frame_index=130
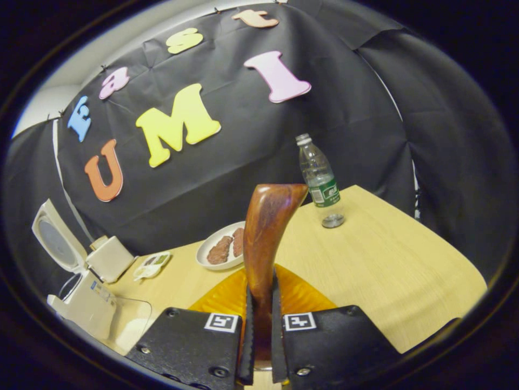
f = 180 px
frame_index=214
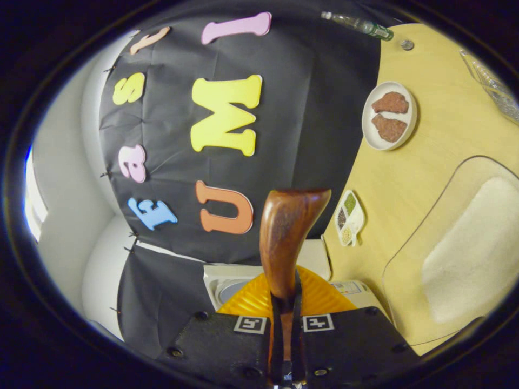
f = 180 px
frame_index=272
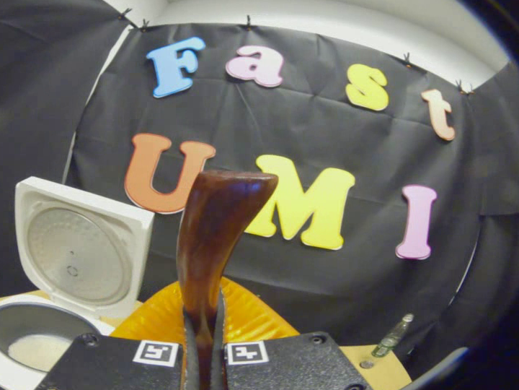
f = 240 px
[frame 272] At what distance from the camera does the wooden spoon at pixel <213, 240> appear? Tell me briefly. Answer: Its depth is about 82 millimetres.
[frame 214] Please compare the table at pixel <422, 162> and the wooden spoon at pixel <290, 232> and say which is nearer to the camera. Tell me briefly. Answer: The wooden spoon, it seems.
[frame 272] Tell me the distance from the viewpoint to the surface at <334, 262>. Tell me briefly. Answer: Estimated at 762 millimetres.
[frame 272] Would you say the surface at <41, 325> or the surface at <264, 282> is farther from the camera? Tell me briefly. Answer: I think the surface at <264, 282>.
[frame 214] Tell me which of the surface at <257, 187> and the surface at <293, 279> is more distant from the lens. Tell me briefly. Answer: The surface at <257, 187> lies farther out.
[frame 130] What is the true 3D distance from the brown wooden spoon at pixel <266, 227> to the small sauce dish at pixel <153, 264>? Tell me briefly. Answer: Straight line: 634 millimetres.
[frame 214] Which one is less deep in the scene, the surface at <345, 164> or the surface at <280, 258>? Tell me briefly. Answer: Going with the surface at <280, 258>.
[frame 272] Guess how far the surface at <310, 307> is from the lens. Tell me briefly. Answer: Close to 735 millimetres.
